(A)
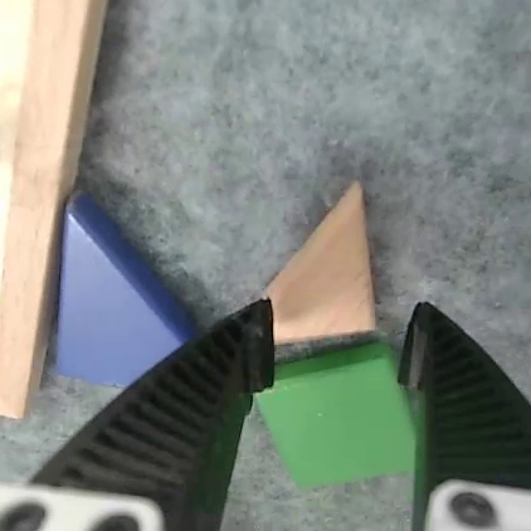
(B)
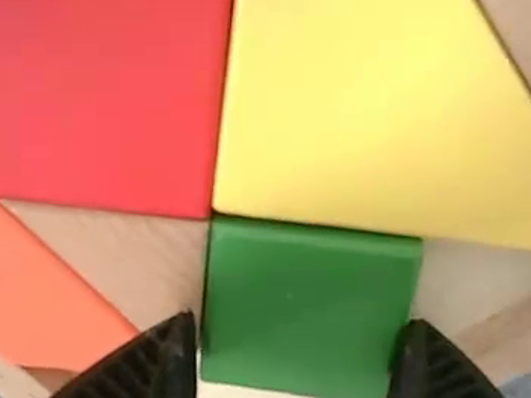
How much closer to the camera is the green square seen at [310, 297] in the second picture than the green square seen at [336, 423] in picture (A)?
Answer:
0.022 m
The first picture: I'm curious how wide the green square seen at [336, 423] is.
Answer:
0.035 m
